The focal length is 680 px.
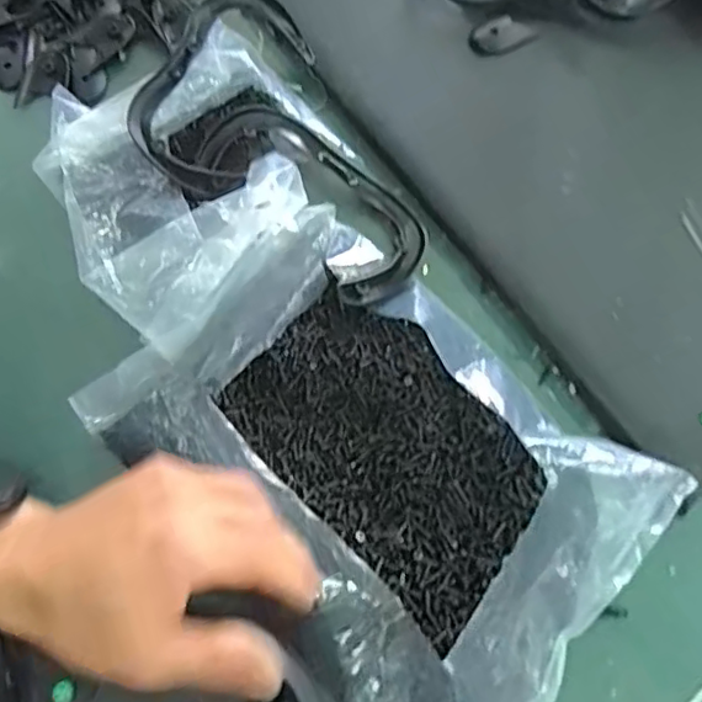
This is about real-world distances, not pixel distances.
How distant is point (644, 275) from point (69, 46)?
19.16 inches

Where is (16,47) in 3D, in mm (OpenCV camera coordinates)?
(-283, -255, 509)

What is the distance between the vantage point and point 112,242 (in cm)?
45.5

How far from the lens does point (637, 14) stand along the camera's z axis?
1.891ft

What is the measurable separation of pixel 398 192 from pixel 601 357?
0.595ft

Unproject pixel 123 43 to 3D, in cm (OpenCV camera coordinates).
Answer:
(-19.7, -26.7, 53.4)

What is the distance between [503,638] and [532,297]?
21.7 centimetres

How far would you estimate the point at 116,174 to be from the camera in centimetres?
47.4

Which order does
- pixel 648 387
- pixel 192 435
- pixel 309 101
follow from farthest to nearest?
1. pixel 309 101
2. pixel 648 387
3. pixel 192 435

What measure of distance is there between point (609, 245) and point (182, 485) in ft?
1.139

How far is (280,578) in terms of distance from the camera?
0.348 meters

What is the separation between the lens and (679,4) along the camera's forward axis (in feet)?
1.950

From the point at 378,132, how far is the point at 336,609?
1.100ft

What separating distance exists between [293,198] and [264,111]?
8.7 cm

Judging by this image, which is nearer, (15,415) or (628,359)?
(15,415)

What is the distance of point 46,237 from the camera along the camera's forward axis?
483mm

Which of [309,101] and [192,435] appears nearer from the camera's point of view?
[192,435]

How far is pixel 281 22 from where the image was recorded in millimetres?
530

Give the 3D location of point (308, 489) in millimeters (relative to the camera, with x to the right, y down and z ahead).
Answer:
(-29, 77, 442)

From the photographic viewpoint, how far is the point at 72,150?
476mm

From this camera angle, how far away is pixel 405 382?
47.5 centimetres

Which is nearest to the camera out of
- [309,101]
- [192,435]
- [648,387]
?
[192,435]

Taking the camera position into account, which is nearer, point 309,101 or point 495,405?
point 495,405
